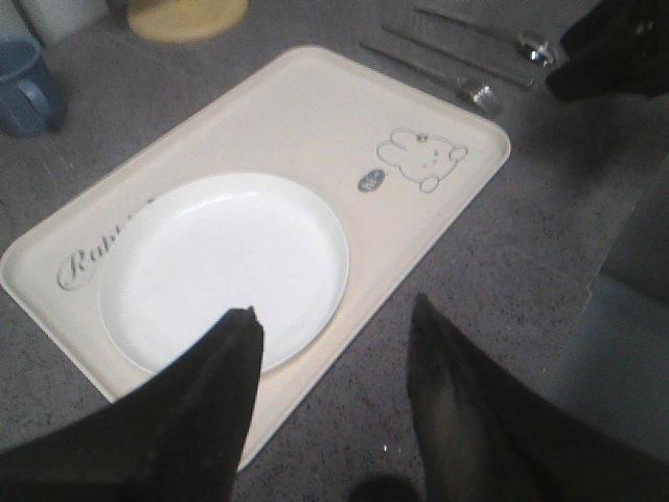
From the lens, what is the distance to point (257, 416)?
1.072ft

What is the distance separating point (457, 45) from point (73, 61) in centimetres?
44.1

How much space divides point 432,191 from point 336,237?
0.102 metres

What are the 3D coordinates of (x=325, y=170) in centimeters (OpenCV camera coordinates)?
(-0.9, -5.2, 46.4)

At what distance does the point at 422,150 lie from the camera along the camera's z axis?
475mm

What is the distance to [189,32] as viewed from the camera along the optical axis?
1.997ft

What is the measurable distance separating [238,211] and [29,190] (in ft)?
0.656

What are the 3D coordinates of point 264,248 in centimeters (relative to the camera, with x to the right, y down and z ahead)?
(-5.6, 1.6, 40.6)

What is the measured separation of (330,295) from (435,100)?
0.796 ft

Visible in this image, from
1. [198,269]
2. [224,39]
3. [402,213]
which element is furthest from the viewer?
[224,39]

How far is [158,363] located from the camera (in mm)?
343

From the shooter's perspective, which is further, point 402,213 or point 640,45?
point 402,213

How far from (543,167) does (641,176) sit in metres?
0.080

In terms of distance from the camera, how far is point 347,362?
1.149 feet

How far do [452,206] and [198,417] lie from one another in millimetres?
373

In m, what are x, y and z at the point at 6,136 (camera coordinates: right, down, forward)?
(-0.330, -0.092, 0.519)

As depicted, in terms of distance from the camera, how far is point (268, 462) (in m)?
0.313

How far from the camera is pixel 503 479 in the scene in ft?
0.229

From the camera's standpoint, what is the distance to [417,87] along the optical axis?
0.538 metres

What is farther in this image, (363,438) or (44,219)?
(44,219)

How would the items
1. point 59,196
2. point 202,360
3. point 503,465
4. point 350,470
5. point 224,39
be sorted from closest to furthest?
1. point 503,465
2. point 202,360
3. point 350,470
4. point 59,196
5. point 224,39

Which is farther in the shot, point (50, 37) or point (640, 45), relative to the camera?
point (50, 37)

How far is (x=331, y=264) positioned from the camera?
388 millimetres
